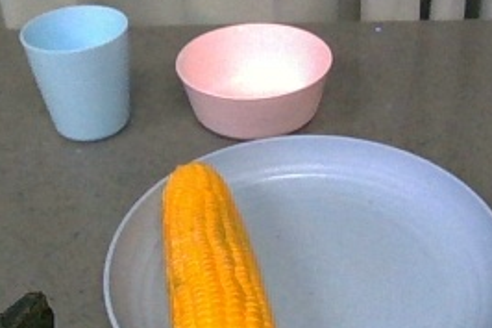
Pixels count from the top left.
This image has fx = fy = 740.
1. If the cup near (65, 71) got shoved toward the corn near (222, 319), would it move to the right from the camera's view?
yes
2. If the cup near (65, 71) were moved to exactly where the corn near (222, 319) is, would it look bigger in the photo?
yes
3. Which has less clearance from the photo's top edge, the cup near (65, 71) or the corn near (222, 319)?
the cup
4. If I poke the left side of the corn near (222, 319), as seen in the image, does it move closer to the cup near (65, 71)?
no
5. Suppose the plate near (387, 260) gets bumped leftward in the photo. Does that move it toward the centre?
yes
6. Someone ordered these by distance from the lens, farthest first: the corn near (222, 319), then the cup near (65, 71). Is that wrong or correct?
wrong
